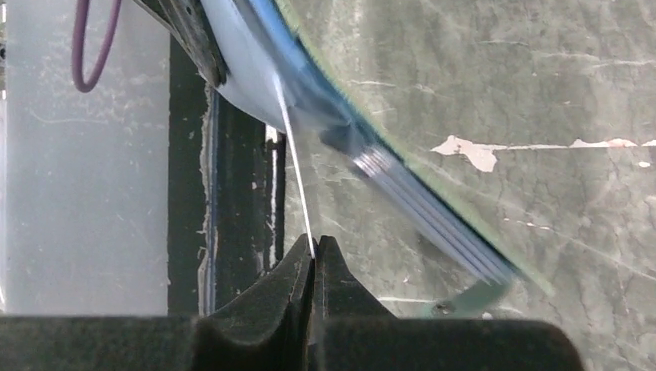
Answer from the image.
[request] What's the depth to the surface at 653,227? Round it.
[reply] 17 cm
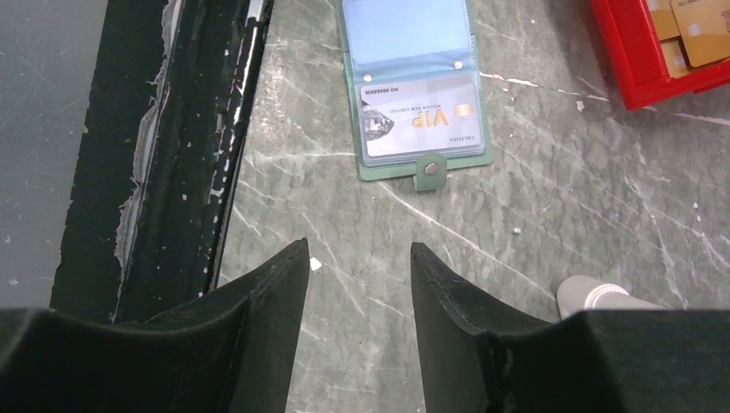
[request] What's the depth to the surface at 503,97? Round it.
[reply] 29 cm
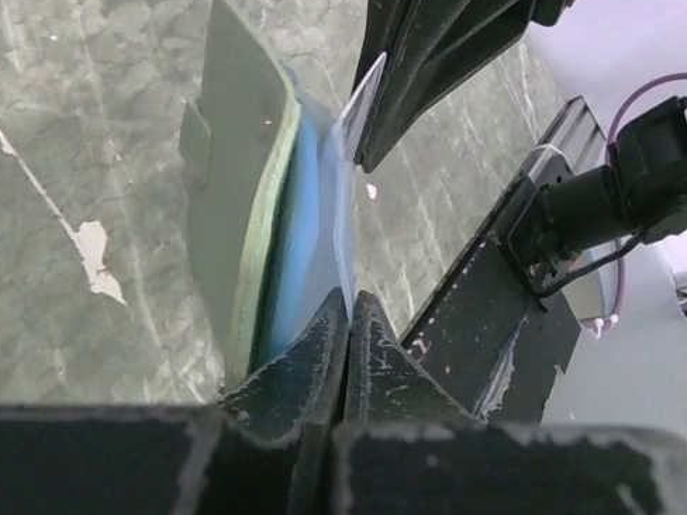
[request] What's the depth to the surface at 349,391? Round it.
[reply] 9 cm
